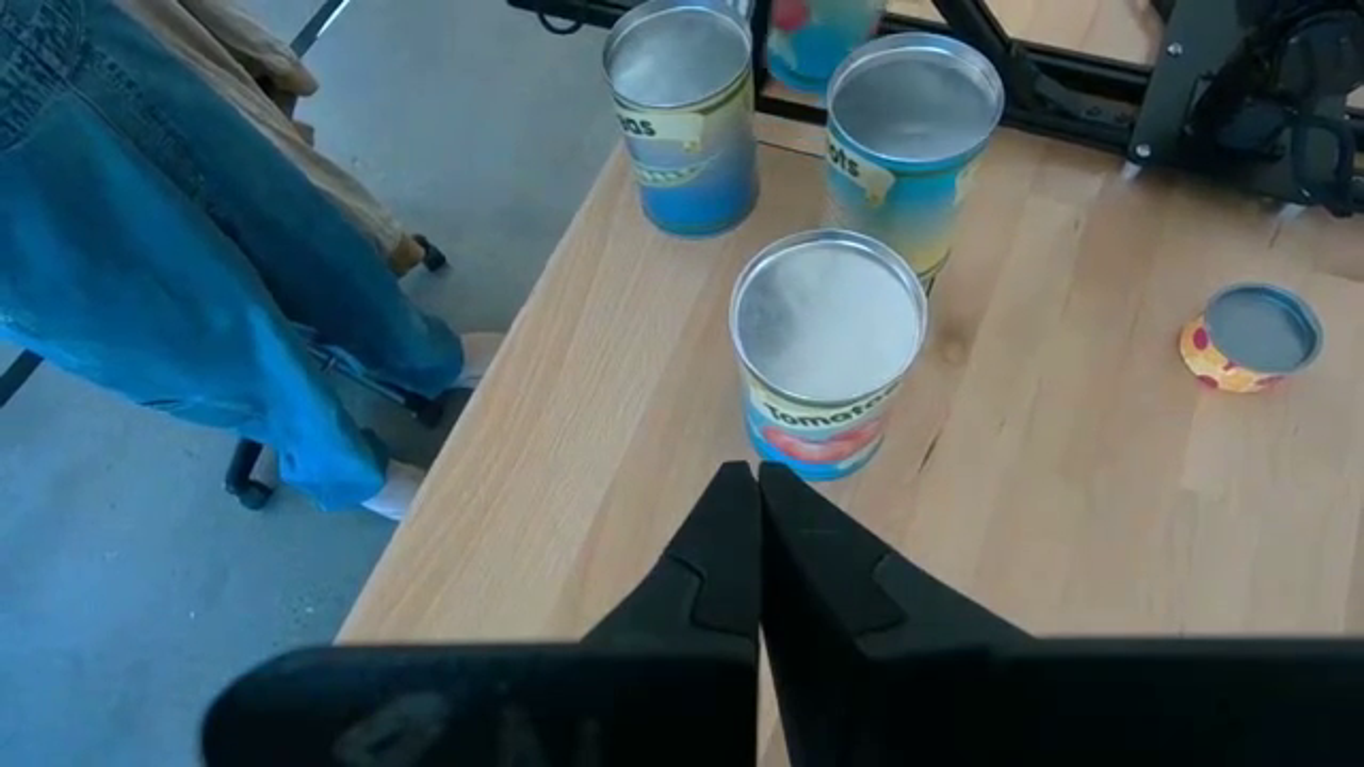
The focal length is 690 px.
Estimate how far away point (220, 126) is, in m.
0.751
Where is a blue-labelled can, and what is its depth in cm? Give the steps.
Position in the image: (678, 43)
Edge pixels: (621, 120), (751, 114)
Span in pixels = √((751 − 621)² + (120 − 114)²) = 130 px
True span ≈ 5.9 cm
Distance = focal length × true span ÷ span in pixels = 690 × 5.9 ÷ 130 = 31.3 cm
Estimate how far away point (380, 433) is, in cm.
140.3
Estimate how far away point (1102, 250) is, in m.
0.497
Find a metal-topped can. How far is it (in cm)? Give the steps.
Position in the image: (825, 305)
Edge pixels: (729, 312), (897, 383)
Span in pixels = √((897 − 729)² + (383 − 312)²) = 182 px
True span ≈ 6.2 cm
Distance = focal length × true span ÷ span in pixels = 690 × 6.2 ÷ 182 = 23.5 cm
